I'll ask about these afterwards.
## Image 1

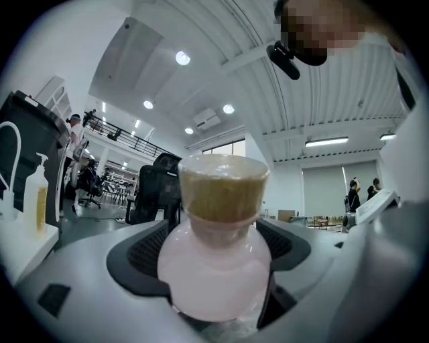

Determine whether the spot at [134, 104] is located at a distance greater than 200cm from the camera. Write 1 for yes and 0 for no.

1

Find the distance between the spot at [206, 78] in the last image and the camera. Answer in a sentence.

Its depth is about 323cm.

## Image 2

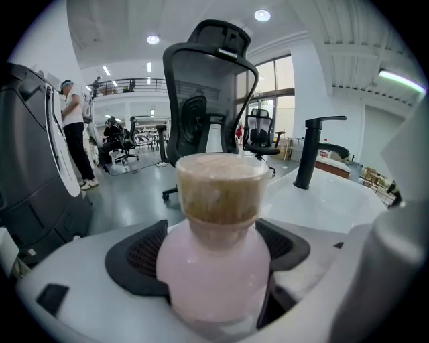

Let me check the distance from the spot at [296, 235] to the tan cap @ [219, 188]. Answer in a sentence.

It comes to 7cm.

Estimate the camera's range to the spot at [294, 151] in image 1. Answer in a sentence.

It's 278cm away.

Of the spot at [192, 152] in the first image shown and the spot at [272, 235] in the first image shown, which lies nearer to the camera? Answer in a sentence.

Pretty sure it's the spot at [272, 235] in the first image shown.

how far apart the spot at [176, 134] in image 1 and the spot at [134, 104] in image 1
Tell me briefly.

Around 313cm, point to point.

